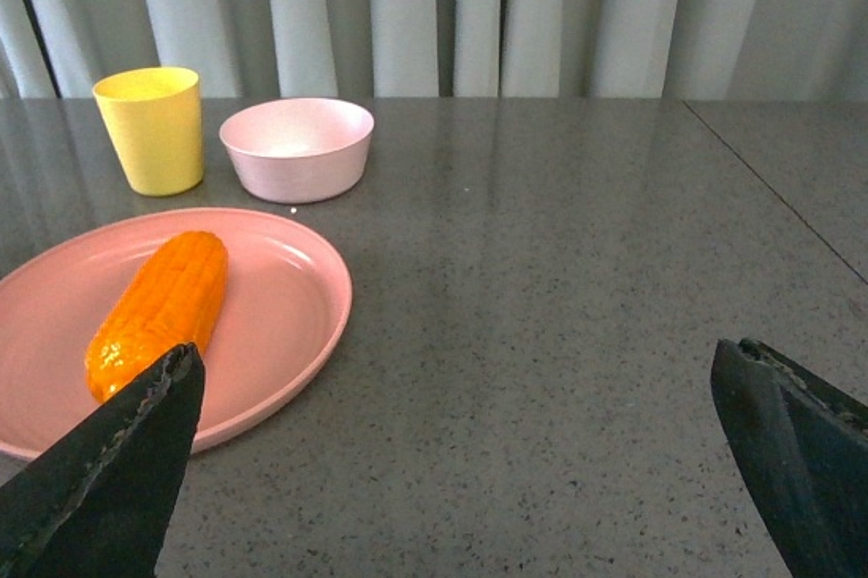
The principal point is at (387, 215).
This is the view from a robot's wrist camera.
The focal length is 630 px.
Question: Express the corn's location in a fingertip-centered frame whose axes match the camera (x right, y down, z forward). Units: inches.
Answer: -4.4, 0.8, 7.9

Question: where's the yellow cup relative to the fingertips? xyz in inches, axes x right, y down, z forward
Answer: -7.0, -4.0, 13.7

